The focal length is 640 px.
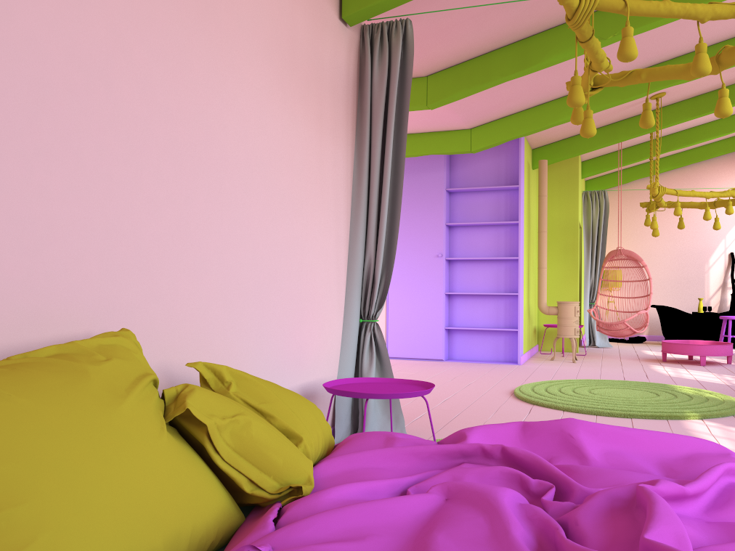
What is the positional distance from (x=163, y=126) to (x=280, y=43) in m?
1.13

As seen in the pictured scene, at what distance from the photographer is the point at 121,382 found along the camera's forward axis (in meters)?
1.66

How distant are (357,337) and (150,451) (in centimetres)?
269

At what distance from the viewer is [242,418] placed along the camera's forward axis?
1891 millimetres

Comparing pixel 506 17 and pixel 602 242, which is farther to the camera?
pixel 602 242

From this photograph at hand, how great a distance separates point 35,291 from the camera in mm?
1912

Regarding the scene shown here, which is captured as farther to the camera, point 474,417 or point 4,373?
point 474,417

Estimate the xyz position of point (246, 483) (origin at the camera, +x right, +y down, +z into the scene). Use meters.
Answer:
(-0.34, 0.59, 1.82)

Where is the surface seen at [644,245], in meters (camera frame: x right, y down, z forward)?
(5.54, -0.59, 12.88)

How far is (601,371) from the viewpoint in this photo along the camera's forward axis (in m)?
7.82

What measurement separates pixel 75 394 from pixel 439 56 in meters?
4.82

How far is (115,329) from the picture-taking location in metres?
2.22

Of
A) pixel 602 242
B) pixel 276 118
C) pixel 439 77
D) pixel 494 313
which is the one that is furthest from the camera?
pixel 602 242

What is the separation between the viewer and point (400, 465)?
205 cm

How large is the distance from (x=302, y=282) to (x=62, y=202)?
1697mm

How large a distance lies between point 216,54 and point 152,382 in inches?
61.8

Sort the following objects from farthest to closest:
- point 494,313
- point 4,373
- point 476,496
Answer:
point 494,313 > point 476,496 > point 4,373

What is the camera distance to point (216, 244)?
110 inches

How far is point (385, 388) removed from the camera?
11.3 feet

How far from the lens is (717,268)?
1242 centimetres

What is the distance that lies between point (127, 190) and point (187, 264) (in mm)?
426

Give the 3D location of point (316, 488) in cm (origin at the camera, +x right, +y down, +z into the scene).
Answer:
(-15, 64, 193)

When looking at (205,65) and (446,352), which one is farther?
(446,352)
